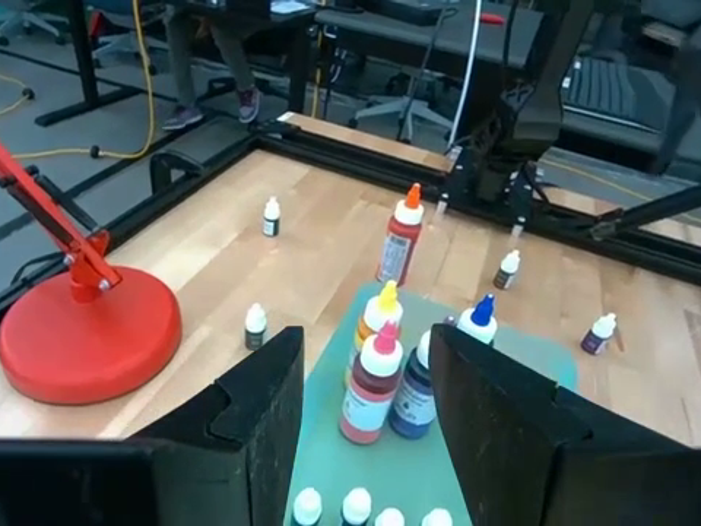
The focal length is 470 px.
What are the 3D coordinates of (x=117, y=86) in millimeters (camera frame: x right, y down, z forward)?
(-1631, -1231, 3194)

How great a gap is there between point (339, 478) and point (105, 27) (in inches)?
169.88

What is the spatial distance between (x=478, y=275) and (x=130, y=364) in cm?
40.0

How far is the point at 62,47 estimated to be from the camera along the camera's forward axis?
377.6 centimetres

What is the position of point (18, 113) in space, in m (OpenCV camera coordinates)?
(-2.010, -0.906, 2.711)

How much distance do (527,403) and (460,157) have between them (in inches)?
30.06

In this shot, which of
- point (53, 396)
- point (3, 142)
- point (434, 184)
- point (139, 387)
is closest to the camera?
point (53, 396)

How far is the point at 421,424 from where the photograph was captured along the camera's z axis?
372 millimetres

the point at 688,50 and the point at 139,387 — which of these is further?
the point at 139,387

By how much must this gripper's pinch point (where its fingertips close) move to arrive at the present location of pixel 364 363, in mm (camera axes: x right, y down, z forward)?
(7, 49, 219)

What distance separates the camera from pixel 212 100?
10.244ft

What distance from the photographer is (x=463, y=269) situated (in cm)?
58.7

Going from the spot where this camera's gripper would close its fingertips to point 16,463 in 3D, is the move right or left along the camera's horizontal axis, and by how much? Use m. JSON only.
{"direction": "left", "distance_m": 0.027}

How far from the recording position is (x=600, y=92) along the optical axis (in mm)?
1006

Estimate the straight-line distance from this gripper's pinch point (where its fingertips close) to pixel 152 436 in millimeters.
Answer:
60

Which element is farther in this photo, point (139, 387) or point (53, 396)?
point (139, 387)

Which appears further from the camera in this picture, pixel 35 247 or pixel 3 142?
pixel 3 142

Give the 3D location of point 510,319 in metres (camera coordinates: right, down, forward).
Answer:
(0.173, 0.062, 0.527)

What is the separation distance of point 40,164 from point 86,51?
98.2 cm

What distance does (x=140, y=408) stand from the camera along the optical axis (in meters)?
0.365

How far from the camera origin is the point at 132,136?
2.682 m

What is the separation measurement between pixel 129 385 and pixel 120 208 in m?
1.944

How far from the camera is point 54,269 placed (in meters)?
0.442

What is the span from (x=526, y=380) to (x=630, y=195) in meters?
0.902

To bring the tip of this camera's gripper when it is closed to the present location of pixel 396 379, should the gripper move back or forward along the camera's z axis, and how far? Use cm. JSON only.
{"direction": "forward", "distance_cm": 22.6}

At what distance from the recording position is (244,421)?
0.062m

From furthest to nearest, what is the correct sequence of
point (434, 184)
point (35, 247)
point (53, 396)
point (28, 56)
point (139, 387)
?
point (28, 56) → point (35, 247) → point (434, 184) → point (139, 387) → point (53, 396)
